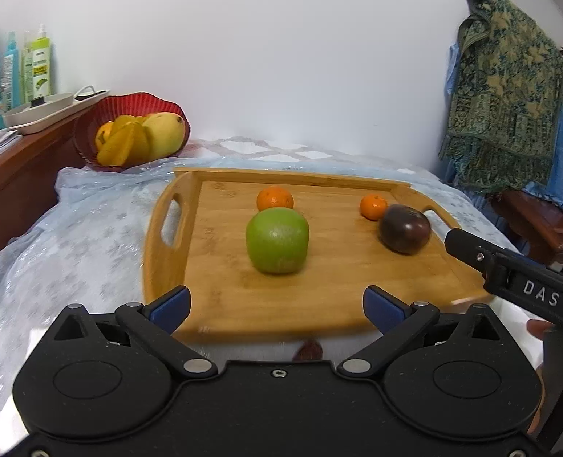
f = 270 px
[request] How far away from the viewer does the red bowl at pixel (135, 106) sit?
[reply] 45.2 cm
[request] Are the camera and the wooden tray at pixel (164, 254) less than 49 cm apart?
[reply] yes
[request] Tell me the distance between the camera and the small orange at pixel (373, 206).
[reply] 33.4 cm
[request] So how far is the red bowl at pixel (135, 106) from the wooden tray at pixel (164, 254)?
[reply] 40.5 cm
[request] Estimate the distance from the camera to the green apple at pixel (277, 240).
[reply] 21.9 cm
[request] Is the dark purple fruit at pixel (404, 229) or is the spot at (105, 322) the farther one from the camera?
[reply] the dark purple fruit at pixel (404, 229)
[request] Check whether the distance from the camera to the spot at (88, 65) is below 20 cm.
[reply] no
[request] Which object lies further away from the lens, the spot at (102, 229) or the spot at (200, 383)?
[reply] the spot at (102, 229)
